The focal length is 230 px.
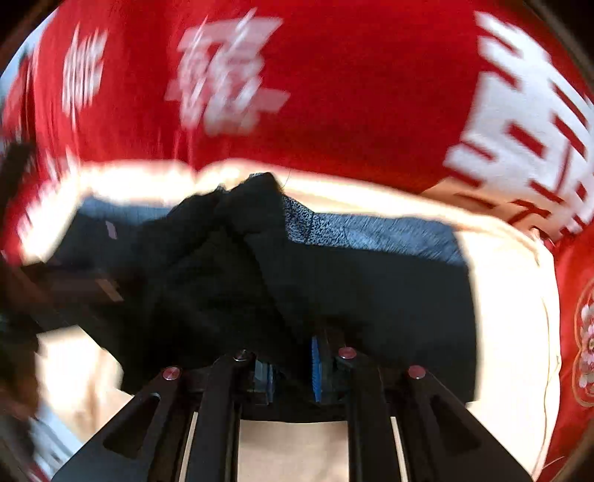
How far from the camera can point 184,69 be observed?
20.6cm

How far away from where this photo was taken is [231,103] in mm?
217

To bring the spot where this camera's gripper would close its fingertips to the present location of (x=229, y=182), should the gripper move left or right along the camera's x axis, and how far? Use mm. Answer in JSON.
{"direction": "left", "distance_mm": 82}

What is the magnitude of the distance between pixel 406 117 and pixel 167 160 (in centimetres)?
34.2

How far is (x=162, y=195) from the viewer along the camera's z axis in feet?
1.029

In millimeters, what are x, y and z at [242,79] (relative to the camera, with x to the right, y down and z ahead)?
(-52, -188, 194)

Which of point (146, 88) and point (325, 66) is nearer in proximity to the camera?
point (325, 66)

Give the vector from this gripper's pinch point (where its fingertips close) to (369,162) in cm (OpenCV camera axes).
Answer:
(8.8, -13.9, 10.7)

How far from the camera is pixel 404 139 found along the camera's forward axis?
0.197 m

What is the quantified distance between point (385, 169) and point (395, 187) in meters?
0.033

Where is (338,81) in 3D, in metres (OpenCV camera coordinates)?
(0.046, -0.166, 0.174)

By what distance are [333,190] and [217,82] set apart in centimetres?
19.5

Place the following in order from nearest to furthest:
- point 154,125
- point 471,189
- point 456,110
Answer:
point 456,110, point 471,189, point 154,125

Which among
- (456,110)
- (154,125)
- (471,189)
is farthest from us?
(154,125)

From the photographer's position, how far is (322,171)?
265 mm

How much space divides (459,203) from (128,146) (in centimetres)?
53.0

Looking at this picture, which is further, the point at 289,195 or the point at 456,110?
the point at 289,195

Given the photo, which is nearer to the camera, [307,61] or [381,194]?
[307,61]

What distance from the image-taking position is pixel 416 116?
0.175m

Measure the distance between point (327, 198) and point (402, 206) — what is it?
94 mm

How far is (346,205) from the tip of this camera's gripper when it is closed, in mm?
173

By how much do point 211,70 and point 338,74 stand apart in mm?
149

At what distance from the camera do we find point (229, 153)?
0.896 feet

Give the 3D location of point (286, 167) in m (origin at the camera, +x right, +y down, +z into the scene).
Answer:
(-0.006, -0.106, 0.273)

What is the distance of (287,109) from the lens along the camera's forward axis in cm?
21.0

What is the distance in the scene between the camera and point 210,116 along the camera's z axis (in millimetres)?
236
